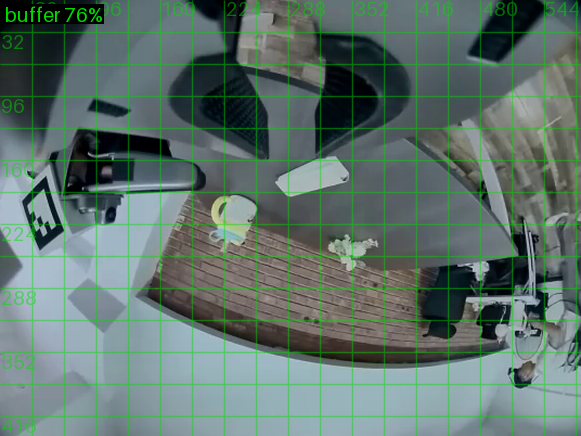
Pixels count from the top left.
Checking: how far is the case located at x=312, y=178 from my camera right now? 32.3 centimeters from the camera.
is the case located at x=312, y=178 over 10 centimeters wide No.
